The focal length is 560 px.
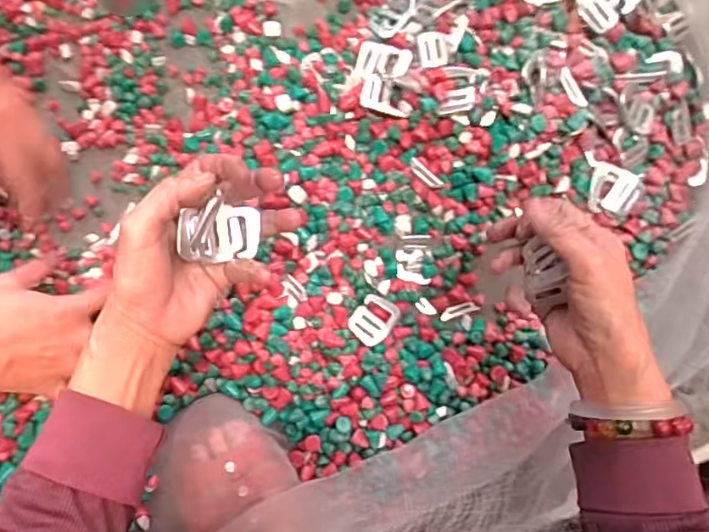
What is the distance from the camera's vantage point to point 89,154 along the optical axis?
1.696ft

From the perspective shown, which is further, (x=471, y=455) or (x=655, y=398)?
(x=471, y=455)

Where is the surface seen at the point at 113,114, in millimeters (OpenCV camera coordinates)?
(-226, -142, 518)

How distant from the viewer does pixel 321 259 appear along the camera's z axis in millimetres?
513

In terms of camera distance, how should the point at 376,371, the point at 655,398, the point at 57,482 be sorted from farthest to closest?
the point at 376,371 → the point at 655,398 → the point at 57,482

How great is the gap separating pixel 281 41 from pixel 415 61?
12.5 cm

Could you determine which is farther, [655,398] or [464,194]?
[464,194]

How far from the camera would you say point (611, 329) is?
1.137ft

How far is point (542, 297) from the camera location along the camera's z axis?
0.410 m

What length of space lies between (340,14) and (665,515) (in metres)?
0.479

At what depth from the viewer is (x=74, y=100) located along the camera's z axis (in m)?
0.522

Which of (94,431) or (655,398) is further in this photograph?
(655,398)

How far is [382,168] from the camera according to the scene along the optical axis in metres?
0.515

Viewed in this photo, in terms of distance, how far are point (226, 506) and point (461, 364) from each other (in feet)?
0.770

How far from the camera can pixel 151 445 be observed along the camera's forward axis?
1.098 feet

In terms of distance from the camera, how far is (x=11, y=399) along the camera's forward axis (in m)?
0.458

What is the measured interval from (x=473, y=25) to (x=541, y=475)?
1.318 ft

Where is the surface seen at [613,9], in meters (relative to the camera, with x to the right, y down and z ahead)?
(0.218, -0.216, 0.507)

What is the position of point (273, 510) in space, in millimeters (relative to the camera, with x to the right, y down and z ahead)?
(-66, 199, 447)

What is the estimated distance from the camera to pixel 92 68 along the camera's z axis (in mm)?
524

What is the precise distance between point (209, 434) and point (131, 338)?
17.9 centimetres

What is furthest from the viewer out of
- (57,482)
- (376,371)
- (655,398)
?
(376,371)

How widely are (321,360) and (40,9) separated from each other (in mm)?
427
